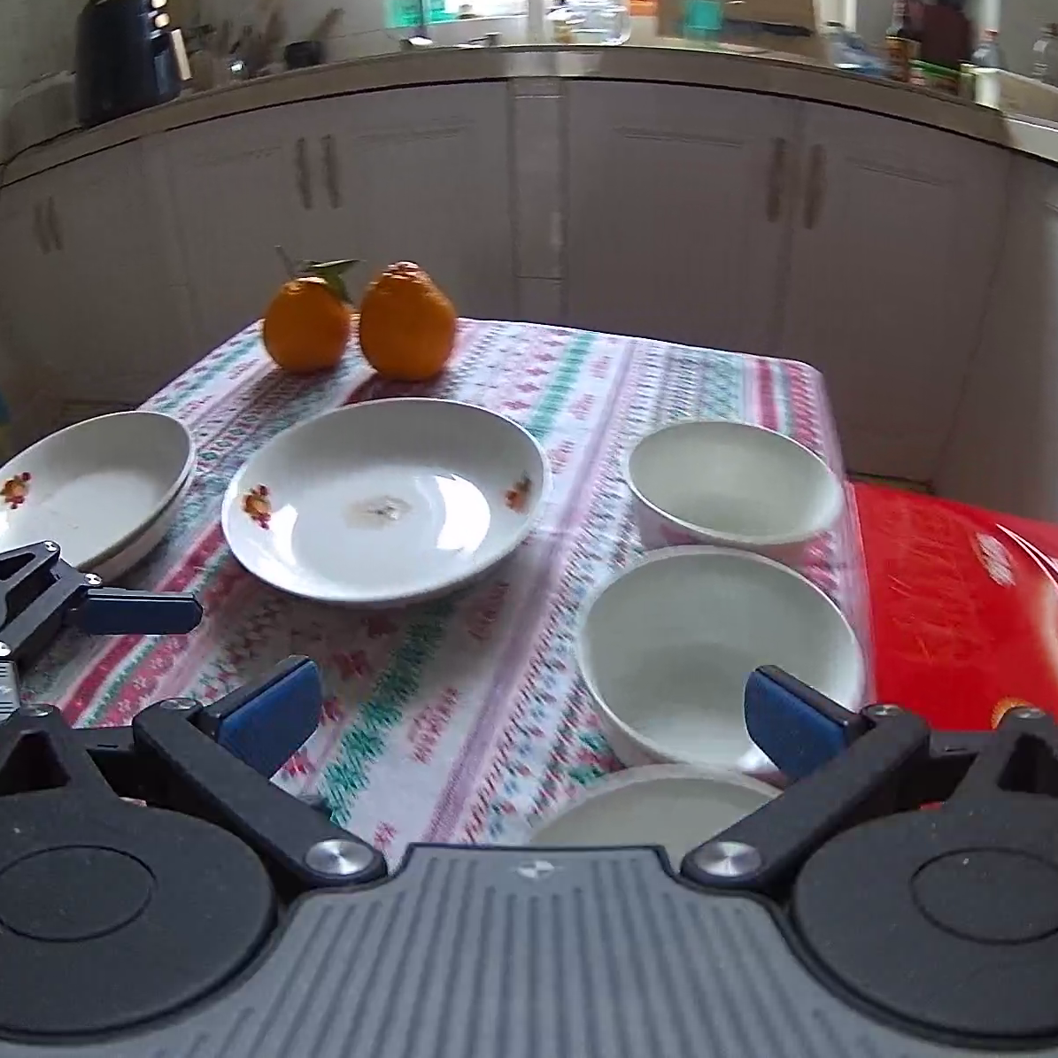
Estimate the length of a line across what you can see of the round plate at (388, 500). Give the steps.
Actual size ≈ 17.7 cm
Edge pixels: (223, 530), (547, 474)
Size in the image = √((547 - 223)² + (530 - 474)²) = 329 px
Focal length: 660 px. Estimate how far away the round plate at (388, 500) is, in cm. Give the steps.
Depth = focal length × actual size / size in the image = 660 × 17.7 / 329 = 35.5 cm
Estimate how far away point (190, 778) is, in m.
0.066
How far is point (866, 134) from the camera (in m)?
0.808
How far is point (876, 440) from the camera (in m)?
1.127
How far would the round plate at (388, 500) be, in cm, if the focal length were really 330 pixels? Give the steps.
Depth = focal length × actual size / size in the image = 330 × 17.7 / 329 = 17.8 cm
